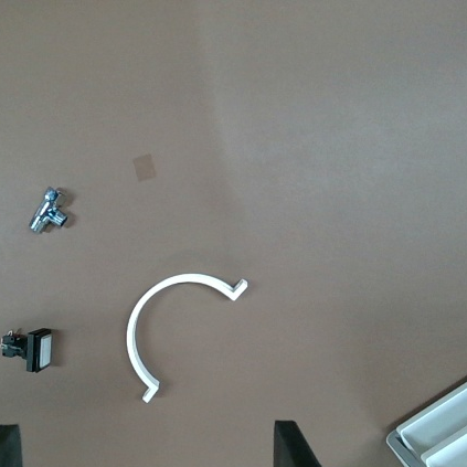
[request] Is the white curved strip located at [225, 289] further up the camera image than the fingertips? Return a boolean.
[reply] True.
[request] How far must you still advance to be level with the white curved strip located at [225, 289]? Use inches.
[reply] 14.2 inches more.
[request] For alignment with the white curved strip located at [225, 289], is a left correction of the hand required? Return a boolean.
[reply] False
